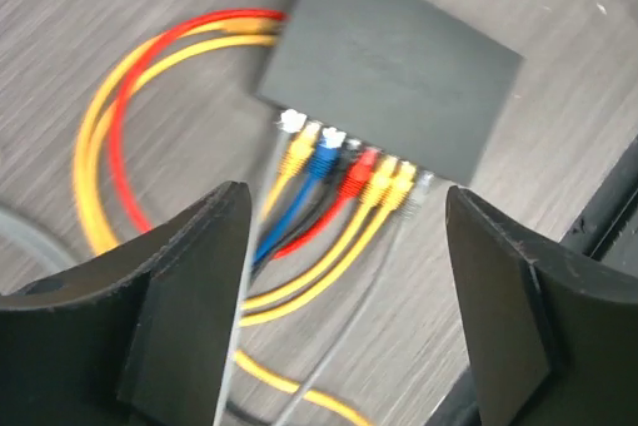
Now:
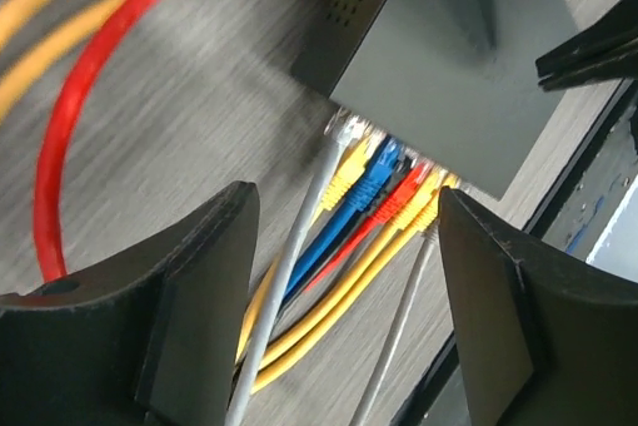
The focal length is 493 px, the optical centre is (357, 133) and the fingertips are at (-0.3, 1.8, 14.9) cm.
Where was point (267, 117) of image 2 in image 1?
[249, 127]
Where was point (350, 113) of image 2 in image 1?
[287, 109]
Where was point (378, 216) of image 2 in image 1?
[341, 191]
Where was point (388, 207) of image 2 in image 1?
[348, 184]
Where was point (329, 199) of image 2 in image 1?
[287, 173]
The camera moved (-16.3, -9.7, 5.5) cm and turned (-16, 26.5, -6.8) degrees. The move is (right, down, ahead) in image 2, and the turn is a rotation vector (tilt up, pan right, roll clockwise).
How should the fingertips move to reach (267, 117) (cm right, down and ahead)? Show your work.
Same point in image 1: (249, 127)
Lens distortion: small
Without the rotation = (249, 127) rotated by (16, -26.5, 6.8) degrees = (-45, -72)
Disparity in x = -45 − 267 = -312 px
Pixels from centre = -45 − 357 = -402 px
Depth = (focal length × move right − pixels from centre × move ahead) ÷ disparity = (493 × (-16.3) − (-402) × 5.5) ÷ (-312) = (-8035.9 − (-2211)) ÷ (-312) = -5824.9 ÷ (-312) = 18.7 cm
Right of the camera = (x − centre x) × depth ÷ focal length = (267 − 357) × 18.7 ÷ 493 = -3.4 cm
Down from the camera = (y − centre y) × depth ÷ focal length = (117 − 133) × 18.7 ÷ 493 = -0.6 cm
From the fingertips = (right, down, depth) − fingertips = (-3.4, -0.6, 18.7) − (-0.3, 1.8, 14.9) = (-3.1, -2.4, 3.8) cm
Would closing now pinch that exact spot? no
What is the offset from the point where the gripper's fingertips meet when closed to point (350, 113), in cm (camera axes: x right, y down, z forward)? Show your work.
Same point in image 1: (287, 109)
Lens distortion: small
Without the rotation = (287, 109) rotated by (16, -26.5, 6.8) degrees = (16, -85)
Disparity in x = 16 − 350 = -334 px
Pixels from centre = 16 − 357 = -341 px
Depth = (focal length × move right − pixels from centre × move ahead) ÷ disparity = (493 × (-16.3) − (-341) × 5.5) ÷ (-334) = (-8035.9 − (-1875.5)) ÷ (-334) = -6160.4 ÷ (-334) = 18.4 cm
Right of the camera = (x − centre x) × depth ÷ focal length = (350 − 357) × 18.4 ÷ 493 = -0.3 cm
Down from the camera = (y − centre y) × depth ÷ focal length = (113 − 133) × 18.4 ÷ 493 = -0.7 cm
From the fingertips = (right, down, depth) − fingertips = (-0.3, -0.7, 18.4) − (-0.3, 1.8, 14.9) = (0.0, -2.5, 3.5) cm
Would closing now pinch that exact spot? no
